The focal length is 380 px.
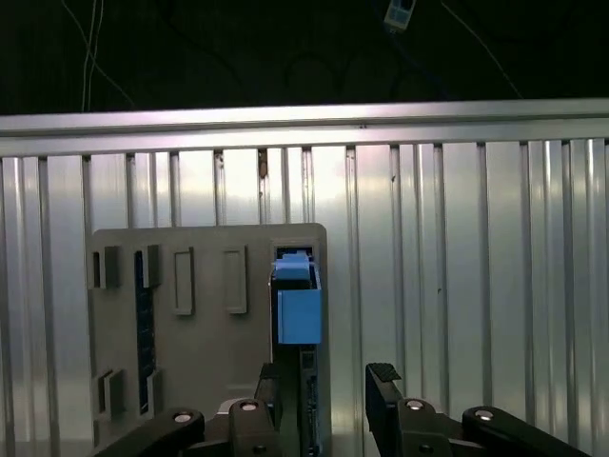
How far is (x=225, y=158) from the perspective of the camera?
13.42 inches

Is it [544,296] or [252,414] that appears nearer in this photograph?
[252,414]

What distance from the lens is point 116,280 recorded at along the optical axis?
12.90 inches

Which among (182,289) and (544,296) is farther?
(544,296)

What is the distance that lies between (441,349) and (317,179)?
193mm

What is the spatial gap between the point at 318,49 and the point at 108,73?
655 mm

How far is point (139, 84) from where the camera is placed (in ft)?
3.813

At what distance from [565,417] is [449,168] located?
0.255 m

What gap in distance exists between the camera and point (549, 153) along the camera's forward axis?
34.4cm

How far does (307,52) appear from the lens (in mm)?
1164

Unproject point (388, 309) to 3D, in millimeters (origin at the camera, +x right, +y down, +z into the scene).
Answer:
(79, 70, 345)

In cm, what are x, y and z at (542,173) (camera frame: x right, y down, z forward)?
(22.2, -5.4, 34.5)

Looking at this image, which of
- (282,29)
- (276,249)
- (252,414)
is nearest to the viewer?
(252,414)

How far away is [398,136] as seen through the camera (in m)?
0.341

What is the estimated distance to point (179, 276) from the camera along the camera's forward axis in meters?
0.324

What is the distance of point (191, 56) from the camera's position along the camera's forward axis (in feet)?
3.813

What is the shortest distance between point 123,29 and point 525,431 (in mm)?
1406

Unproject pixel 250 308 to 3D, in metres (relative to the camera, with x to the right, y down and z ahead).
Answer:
(-0.045, 0.067, 0.331)

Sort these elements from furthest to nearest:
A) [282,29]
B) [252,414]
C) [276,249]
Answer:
[282,29], [276,249], [252,414]

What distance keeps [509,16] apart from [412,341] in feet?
4.133

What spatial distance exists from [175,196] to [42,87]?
1155mm

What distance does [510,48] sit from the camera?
117.5cm

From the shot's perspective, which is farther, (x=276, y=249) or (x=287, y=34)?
(x=287, y=34)
